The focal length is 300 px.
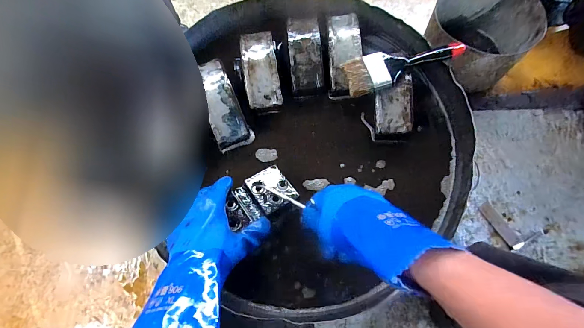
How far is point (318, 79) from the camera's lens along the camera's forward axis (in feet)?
1.786

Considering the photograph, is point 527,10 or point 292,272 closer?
point 292,272

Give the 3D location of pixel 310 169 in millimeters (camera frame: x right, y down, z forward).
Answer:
(34, 10, 534)

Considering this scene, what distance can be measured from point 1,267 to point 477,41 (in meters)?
1.647

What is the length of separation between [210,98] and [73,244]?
718 millimetres

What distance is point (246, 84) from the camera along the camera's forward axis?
0.538m

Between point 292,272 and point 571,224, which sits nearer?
point 292,272

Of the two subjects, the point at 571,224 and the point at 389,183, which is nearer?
the point at 389,183

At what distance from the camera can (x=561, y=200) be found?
0.837 m

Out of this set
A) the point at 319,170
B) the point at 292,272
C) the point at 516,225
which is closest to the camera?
the point at 292,272

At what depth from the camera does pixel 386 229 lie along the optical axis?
0.294 metres

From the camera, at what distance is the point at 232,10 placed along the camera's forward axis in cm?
58.8

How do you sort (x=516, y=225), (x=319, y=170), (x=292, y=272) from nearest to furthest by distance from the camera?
(x=292, y=272), (x=319, y=170), (x=516, y=225)

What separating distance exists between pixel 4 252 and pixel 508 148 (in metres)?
1.503

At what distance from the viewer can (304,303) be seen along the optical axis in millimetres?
470

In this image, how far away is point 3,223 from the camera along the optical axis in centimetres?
89.8

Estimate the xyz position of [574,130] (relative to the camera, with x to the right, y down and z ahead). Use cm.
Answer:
(84.2, -10.1, 87.8)

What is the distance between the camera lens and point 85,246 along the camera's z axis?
0.877 metres

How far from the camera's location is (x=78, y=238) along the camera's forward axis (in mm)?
884

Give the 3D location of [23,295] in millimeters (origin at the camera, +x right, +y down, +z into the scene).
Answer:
(-756, 371, 831)

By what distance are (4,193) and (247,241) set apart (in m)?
0.977

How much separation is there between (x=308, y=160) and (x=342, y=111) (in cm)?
11.6

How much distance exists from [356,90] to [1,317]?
3.629 ft
